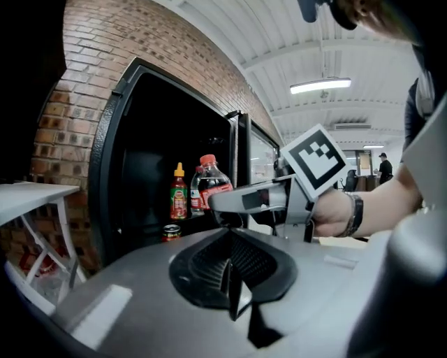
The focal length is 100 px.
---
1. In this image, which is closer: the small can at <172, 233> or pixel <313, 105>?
The small can at <172, 233>.
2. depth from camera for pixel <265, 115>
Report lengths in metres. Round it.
2.08 m.
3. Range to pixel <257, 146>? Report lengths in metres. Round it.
0.44 m.
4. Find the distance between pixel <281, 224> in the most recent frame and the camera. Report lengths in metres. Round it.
0.13 m.
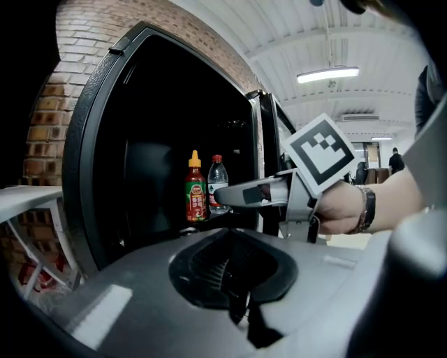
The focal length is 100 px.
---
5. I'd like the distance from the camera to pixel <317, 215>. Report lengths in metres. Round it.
0.10 m.
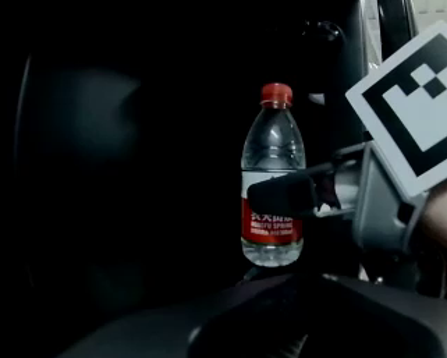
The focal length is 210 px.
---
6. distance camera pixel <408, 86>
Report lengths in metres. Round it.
0.08 m.
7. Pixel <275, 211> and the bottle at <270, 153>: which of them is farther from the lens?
The bottle at <270, 153>.
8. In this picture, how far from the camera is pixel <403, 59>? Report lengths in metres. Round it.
0.08 m.
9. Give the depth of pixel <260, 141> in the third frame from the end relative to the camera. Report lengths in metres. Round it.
0.45 m.
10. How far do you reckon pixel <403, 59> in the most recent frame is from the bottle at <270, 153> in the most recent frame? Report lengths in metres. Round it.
0.13 m.
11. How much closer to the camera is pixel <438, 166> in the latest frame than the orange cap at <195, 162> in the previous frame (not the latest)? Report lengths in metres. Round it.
0.19 m.
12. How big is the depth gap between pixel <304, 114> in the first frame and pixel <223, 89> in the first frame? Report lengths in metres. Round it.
1.49 m.
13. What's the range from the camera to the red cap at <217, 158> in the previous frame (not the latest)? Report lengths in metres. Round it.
0.31 m.
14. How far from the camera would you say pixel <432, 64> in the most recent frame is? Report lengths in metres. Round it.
0.07 m.
